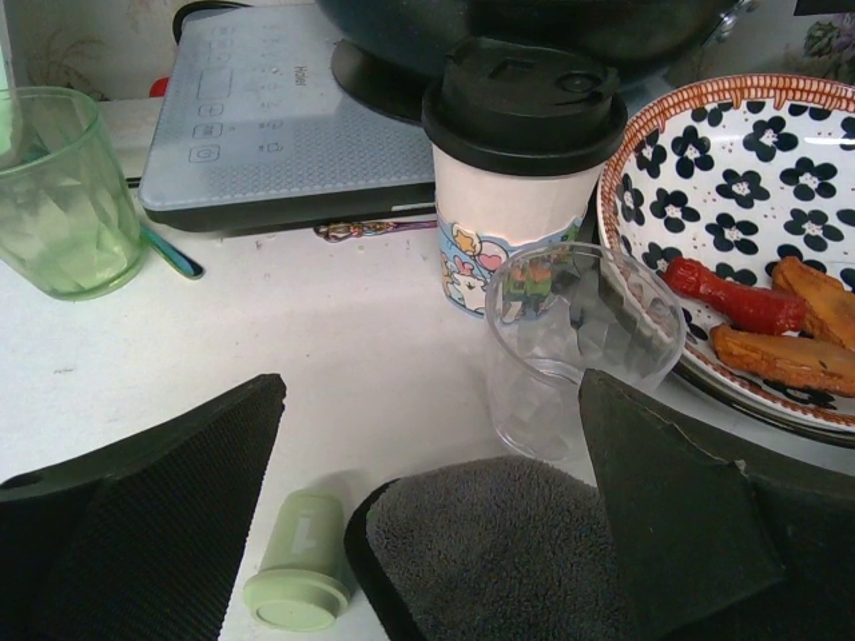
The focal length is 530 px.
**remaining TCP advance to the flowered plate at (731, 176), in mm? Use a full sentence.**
The approach-axis offset between the TCP and the flowered plate at (731, 176) is 171 mm.

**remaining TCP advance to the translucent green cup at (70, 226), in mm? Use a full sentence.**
The approach-axis offset between the TCP and the translucent green cup at (70, 226) is 118 mm.

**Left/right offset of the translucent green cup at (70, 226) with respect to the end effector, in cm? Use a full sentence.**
Measured left/right from the fingertips, the translucent green cup at (70, 226) sits 17.2 cm left.

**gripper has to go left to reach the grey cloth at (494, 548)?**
no

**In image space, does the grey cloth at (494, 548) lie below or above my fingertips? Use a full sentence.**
In the picture, the grey cloth at (494, 548) is below the fingertips.

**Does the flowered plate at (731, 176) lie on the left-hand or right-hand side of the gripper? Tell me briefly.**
The flowered plate at (731, 176) lies to the gripper's right.

